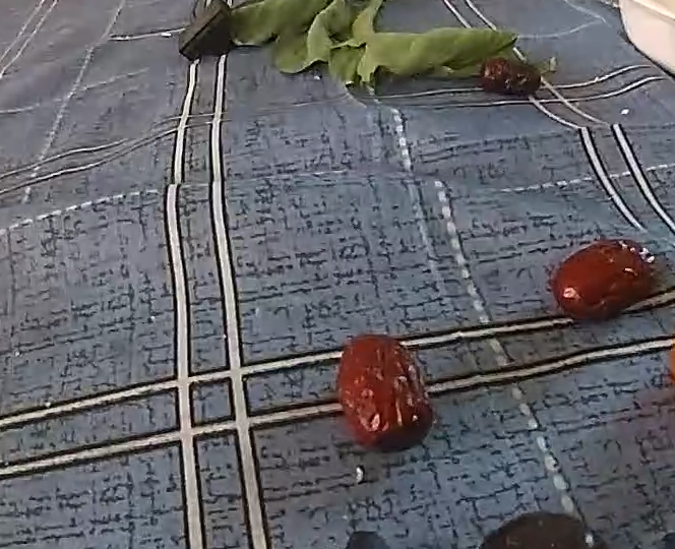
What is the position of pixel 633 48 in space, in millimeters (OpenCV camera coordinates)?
(159, -137, 315)

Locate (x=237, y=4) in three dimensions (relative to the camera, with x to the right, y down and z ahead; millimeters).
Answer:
(-76, -180, 391)

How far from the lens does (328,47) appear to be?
0.297 m

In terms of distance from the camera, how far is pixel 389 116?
9.50 inches

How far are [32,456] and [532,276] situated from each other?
6.02 inches

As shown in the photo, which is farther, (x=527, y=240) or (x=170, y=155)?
(x=170, y=155)

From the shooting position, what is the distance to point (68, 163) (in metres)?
0.256

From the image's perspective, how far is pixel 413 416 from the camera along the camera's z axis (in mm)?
134

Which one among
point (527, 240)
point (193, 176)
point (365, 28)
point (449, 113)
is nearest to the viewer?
point (527, 240)

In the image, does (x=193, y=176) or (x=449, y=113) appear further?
(x=449, y=113)

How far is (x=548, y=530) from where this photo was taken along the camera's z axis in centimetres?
10.7

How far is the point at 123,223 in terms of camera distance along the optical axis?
0.191m

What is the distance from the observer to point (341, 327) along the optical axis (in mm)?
172

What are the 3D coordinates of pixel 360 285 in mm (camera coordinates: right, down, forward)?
(7, 3, 183)

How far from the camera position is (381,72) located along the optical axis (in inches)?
11.12

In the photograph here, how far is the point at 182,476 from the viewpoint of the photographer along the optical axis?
0.143 metres

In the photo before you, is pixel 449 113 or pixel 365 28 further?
pixel 365 28

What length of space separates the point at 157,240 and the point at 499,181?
0.384ft

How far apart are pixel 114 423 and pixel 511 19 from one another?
0.323 m

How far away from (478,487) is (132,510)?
0.271ft

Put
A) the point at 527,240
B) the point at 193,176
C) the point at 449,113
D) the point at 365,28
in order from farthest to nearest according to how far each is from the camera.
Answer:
the point at 365,28, the point at 449,113, the point at 193,176, the point at 527,240

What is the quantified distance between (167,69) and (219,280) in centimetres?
18.2
